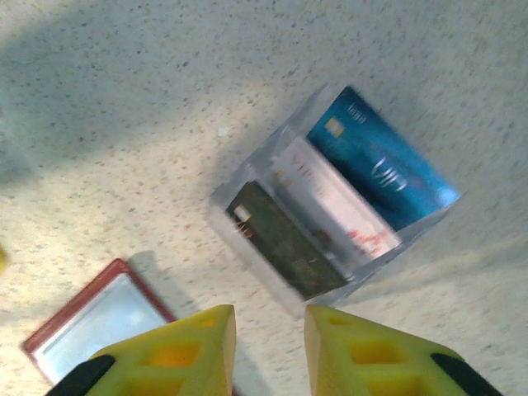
1. Align with the blue credit card: left or right?
right
2. How much more forward travel do the fingers need to be level with the blue credit card (centimeters)? Just the number.
11.2
3. From the gripper's perspective, how far above or below its aim is the blue credit card (centimeters)? Just the number. Positive means down.
-0.9
